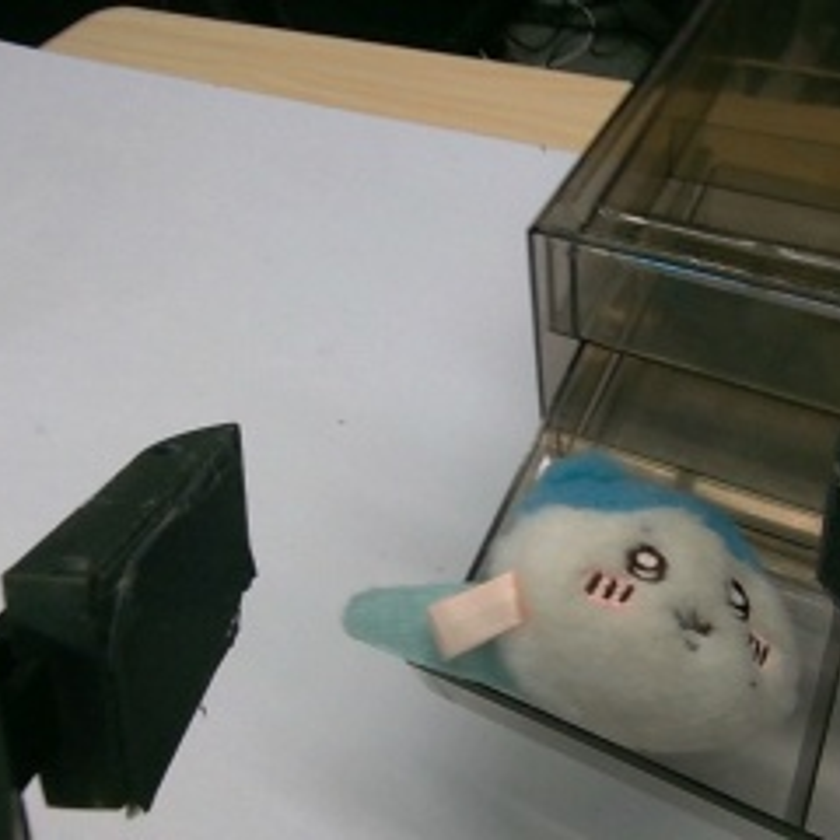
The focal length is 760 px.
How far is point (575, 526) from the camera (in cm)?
14.5
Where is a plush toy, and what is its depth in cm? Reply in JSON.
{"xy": [621, 621], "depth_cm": 13.5}
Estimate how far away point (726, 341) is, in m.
0.156
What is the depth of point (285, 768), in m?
0.197
